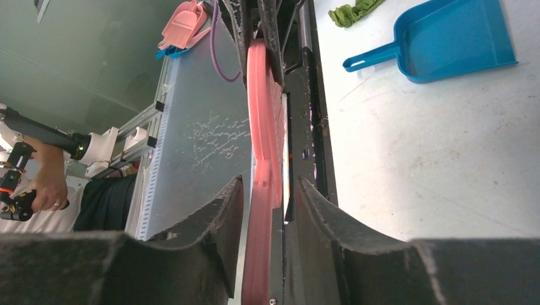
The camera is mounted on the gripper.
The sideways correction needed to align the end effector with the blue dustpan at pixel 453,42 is 225 mm right.
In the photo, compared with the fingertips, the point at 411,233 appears lower.
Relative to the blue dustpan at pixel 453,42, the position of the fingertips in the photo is lower.
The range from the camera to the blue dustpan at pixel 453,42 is 335 mm.
